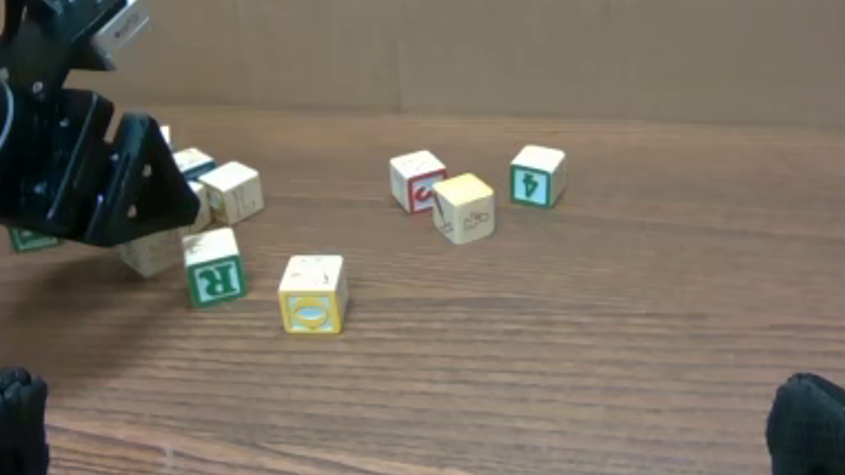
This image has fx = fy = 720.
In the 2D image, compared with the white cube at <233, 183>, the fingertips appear lower.
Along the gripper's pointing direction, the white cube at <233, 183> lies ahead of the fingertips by 35.4 cm.
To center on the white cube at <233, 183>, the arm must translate left.
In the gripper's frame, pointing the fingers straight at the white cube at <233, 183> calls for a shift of 13.1 cm left and 15.3 cm down.
